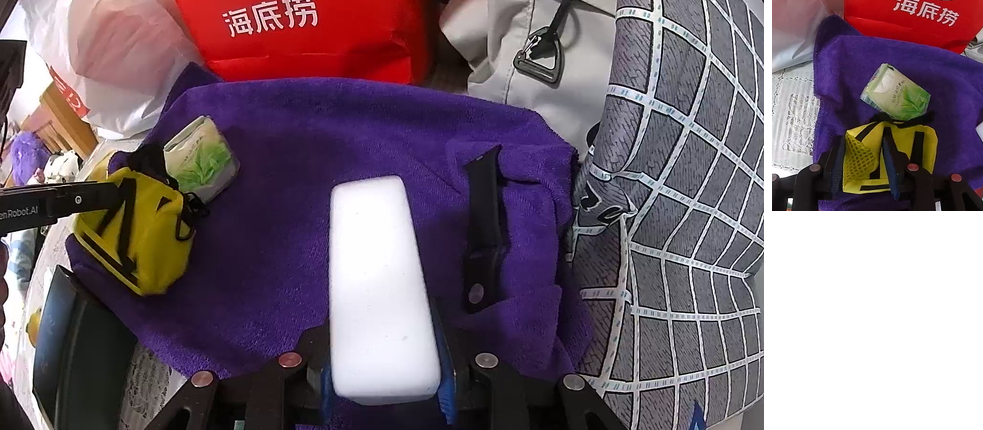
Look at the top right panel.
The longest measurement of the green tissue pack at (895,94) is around 80 mm.
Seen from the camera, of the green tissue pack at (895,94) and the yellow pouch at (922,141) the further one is the green tissue pack.
